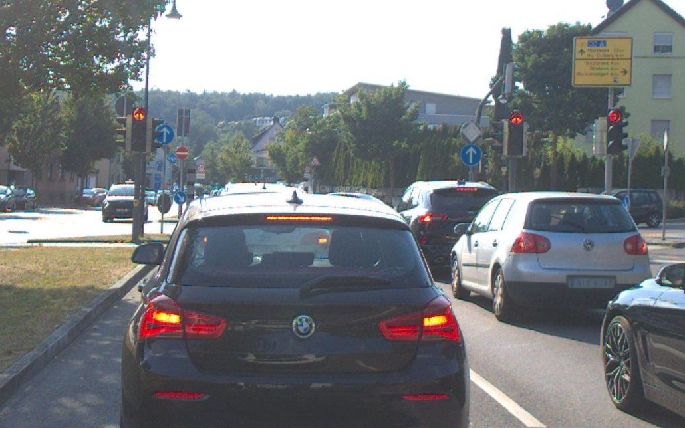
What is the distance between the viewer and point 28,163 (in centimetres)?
7510

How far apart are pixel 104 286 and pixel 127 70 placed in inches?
162

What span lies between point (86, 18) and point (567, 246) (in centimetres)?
798

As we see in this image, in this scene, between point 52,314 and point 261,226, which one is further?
point 52,314

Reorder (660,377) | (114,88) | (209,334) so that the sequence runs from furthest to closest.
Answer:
1. (114,88)
2. (660,377)
3. (209,334)

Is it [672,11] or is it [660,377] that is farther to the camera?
[672,11]

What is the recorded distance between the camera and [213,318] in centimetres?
487

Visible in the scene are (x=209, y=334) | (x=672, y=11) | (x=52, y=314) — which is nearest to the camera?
(x=209, y=334)

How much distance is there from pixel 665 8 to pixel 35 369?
6786cm

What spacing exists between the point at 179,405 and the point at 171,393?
8 cm

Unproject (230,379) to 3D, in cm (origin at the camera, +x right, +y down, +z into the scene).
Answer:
(-50, 70, 477)

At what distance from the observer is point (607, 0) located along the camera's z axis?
76961 mm

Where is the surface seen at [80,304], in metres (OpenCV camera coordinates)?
(-3.05, 1.01, 12.32)

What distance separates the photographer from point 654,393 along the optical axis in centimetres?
775

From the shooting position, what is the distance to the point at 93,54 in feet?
52.4

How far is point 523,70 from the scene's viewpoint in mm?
54868

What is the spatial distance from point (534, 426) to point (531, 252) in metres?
5.27

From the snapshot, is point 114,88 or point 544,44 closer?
point 114,88

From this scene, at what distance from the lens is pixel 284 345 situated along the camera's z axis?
4864 mm

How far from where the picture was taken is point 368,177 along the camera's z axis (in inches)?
2748

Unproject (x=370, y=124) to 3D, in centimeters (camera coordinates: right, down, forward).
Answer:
(156, -489, 6177)

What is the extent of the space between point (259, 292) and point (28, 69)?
41.6 feet

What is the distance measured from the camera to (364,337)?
4.90 m
